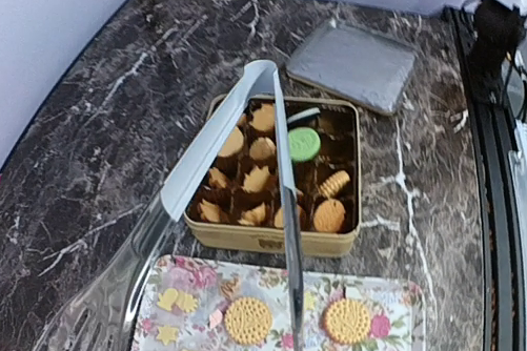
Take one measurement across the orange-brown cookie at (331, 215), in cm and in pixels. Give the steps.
Actual size ≈ 3.4 cm
Edges: (313, 215), (344, 215)
Size in the image = 344 − 313 = 31 px
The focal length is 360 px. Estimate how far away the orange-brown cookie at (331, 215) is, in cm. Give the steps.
Depth = focal length × actual size ÷ size in the image = 360 × 3.4 ÷ 31 = 39.5 cm
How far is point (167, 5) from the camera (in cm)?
66.4
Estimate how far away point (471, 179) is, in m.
0.449
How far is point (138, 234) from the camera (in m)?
0.399
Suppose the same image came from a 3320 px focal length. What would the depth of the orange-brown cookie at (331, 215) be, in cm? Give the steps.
Depth = focal length × actual size ÷ size in the image = 3320 × 3.4 ÷ 31 = 364.1 cm
